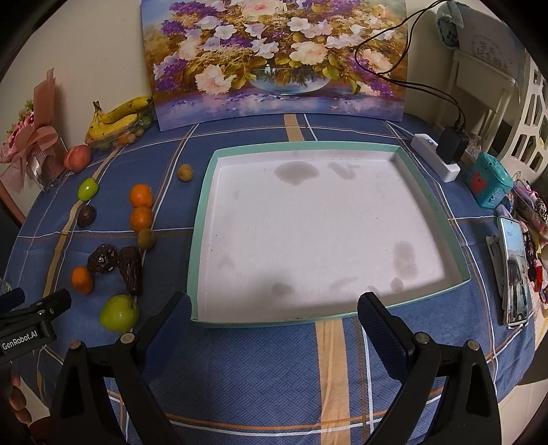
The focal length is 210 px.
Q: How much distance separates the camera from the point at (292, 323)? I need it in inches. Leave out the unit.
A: 6.5
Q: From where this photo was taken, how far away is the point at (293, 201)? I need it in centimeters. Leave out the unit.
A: 25.3
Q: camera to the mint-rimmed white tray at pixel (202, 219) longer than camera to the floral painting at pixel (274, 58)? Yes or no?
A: No.
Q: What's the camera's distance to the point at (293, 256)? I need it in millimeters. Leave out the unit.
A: 214
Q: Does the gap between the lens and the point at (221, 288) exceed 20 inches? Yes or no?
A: No.
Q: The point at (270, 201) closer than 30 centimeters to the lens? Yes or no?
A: Yes.
